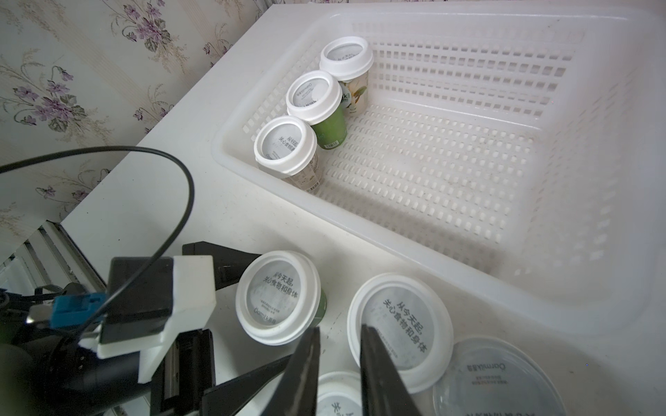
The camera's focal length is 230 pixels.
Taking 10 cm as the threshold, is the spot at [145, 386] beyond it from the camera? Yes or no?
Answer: yes
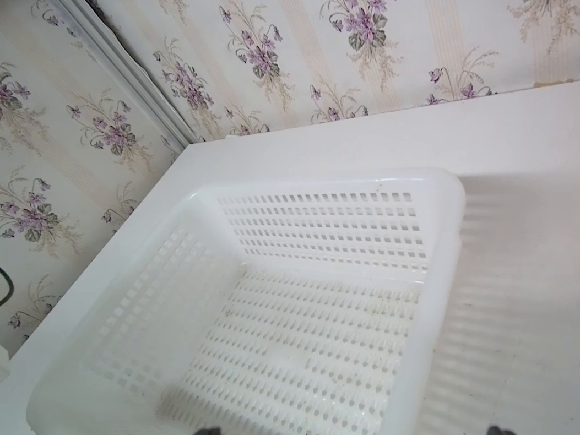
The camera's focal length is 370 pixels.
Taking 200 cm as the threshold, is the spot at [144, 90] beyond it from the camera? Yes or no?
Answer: no
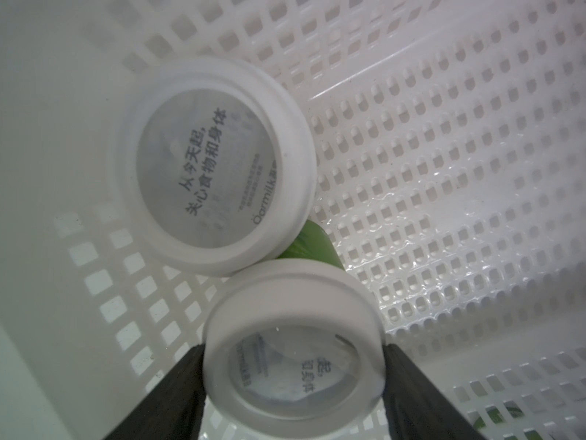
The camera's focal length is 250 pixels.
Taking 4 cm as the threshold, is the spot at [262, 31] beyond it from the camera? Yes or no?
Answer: yes
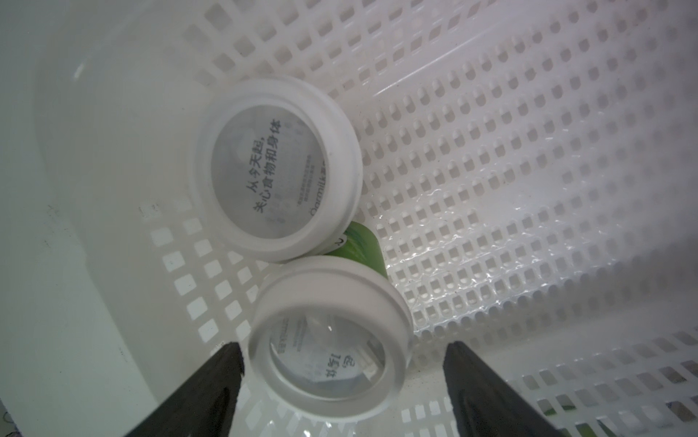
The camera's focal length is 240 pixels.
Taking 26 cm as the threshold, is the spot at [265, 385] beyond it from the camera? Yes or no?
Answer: no
